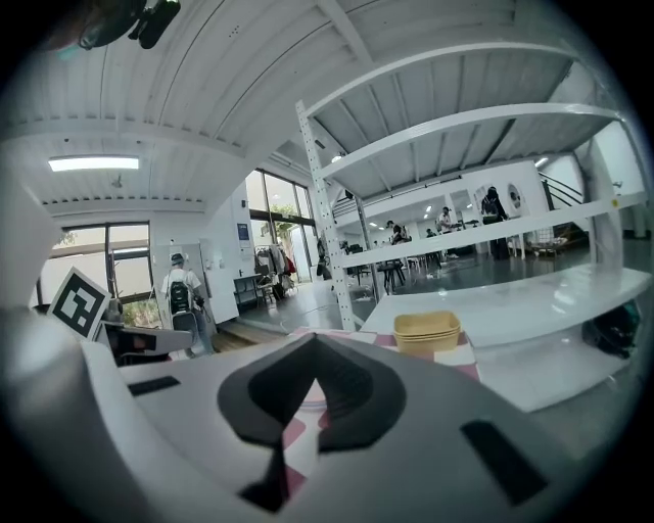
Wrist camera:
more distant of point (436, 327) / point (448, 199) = point (448, 199)
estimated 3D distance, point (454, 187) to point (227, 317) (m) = 7.6
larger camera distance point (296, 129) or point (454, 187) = point (454, 187)
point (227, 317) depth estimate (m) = 2.6
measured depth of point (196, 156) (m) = 1.6
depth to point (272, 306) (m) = 3.2
